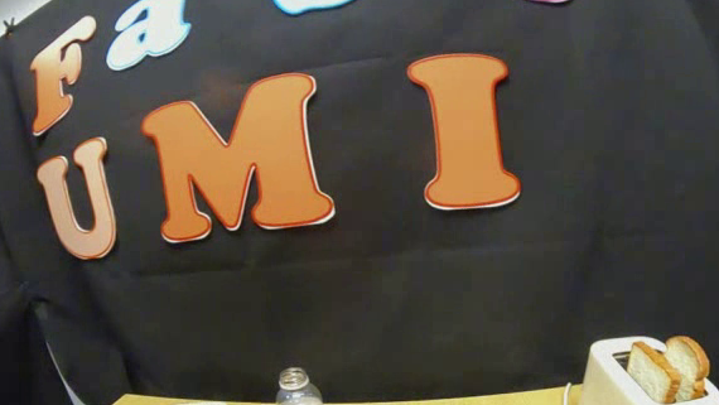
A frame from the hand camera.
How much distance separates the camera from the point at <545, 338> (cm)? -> 66.2 cm
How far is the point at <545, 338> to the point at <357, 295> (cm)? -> 36.9 cm
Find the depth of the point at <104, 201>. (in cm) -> 82.4 cm
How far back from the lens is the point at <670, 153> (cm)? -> 60.0 cm
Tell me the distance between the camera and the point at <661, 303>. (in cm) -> 61.4 cm
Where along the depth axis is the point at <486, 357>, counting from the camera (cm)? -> 68.5 cm
